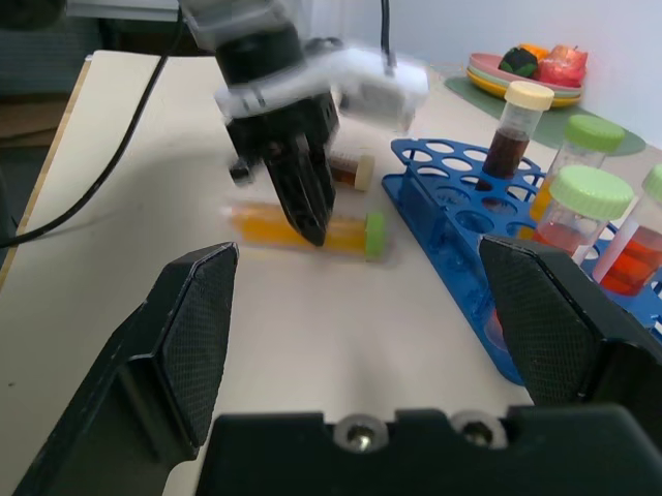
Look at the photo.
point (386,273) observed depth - 29.3 cm
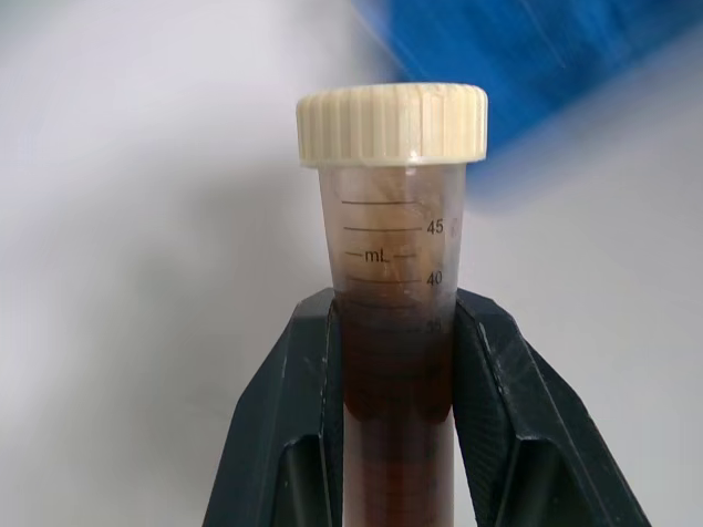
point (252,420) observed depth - 6.2 cm
